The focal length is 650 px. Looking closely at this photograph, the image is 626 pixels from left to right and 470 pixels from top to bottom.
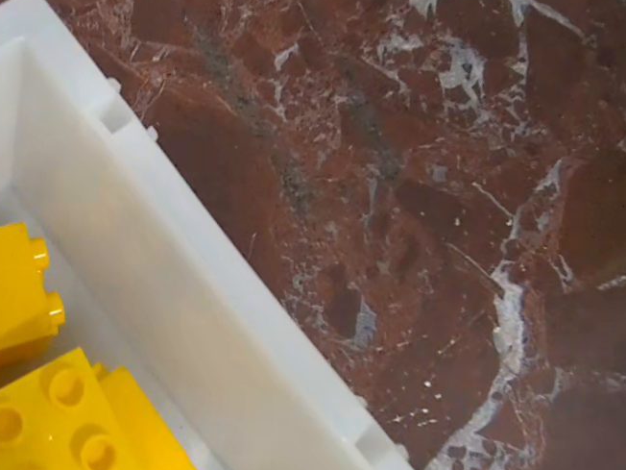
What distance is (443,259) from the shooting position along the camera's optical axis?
27.3cm

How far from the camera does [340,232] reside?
257 mm

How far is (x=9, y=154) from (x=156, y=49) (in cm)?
8.4

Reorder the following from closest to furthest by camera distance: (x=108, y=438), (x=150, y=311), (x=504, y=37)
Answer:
(x=108, y=438)
(x=150, y=311)
(x=504, y=37)

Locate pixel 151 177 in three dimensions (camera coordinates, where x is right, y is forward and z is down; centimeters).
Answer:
(-3.7, 14.3, -1.2)

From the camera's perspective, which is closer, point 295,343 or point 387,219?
point 295,343

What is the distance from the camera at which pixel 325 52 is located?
0.279 metres

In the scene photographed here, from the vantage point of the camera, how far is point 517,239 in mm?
292

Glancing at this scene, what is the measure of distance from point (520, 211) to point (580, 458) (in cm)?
9.1

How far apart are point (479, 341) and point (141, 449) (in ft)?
0.483

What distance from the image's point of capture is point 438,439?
0.249 metres

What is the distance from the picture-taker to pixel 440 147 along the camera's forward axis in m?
0.290

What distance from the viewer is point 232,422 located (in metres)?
0.179

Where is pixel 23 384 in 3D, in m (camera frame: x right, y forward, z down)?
(-0.067, 0.138, 0.033)

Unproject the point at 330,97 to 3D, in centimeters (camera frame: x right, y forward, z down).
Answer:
(0.3, 27.3, -5.0)

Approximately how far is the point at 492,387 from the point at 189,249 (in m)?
0.160

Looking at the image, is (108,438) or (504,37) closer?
(108,438)

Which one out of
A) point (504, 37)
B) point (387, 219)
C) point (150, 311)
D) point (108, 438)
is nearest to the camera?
point (108, 438)

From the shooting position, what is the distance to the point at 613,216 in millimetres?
318

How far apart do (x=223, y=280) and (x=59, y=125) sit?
5.4cm

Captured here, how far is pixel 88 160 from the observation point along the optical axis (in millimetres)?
149

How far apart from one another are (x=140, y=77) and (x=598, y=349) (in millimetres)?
203
